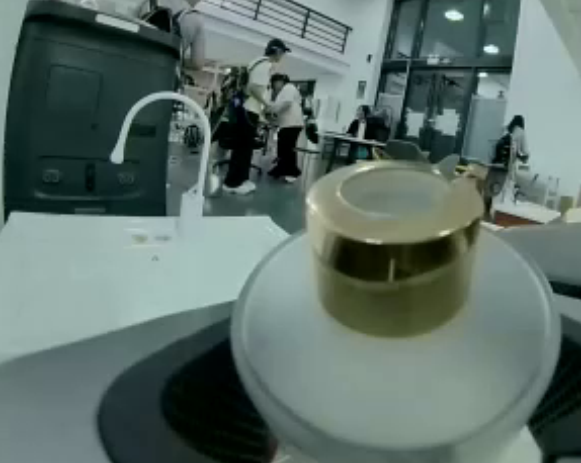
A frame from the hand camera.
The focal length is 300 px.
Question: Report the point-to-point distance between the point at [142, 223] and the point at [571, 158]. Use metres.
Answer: 4.84

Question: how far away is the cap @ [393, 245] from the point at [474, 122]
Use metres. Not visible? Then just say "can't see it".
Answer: 5.74

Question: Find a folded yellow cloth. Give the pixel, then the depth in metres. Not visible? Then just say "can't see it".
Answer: can't see it

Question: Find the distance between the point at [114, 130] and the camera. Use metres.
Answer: 0.92

